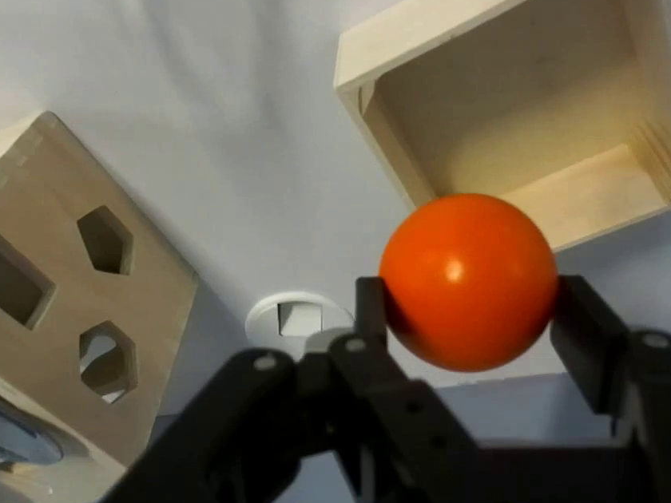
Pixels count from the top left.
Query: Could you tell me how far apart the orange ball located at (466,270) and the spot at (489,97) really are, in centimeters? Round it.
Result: around 18 cm
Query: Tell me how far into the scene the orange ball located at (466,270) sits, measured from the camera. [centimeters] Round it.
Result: around 15 cm
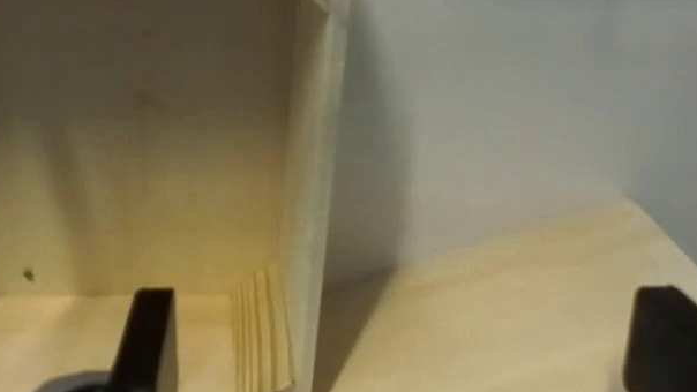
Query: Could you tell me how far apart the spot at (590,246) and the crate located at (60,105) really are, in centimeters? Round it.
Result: around 17 cm
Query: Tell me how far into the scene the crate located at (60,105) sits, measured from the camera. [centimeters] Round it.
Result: around 24 cm
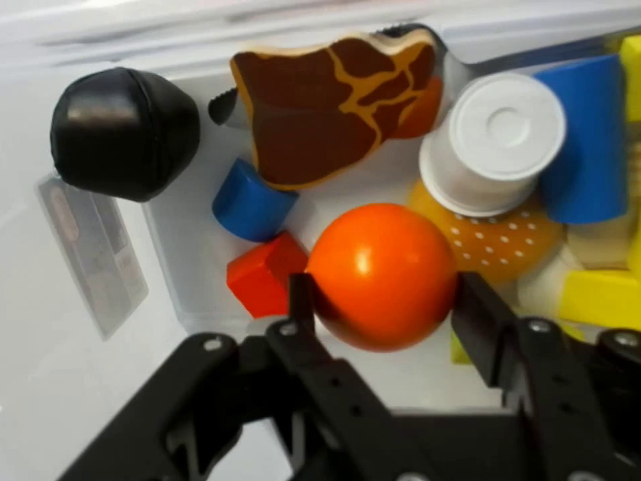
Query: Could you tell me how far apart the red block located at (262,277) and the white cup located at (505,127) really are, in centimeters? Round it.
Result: around 12 cm
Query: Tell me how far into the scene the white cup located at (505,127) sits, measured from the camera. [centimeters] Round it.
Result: around 17 cm
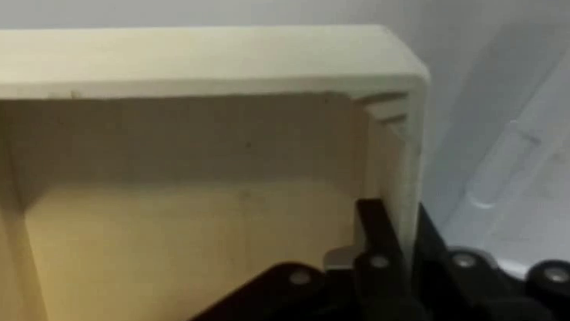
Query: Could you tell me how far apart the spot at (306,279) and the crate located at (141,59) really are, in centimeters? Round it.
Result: around 7 cm
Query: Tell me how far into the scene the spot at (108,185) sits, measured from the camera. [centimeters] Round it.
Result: around 21 cm
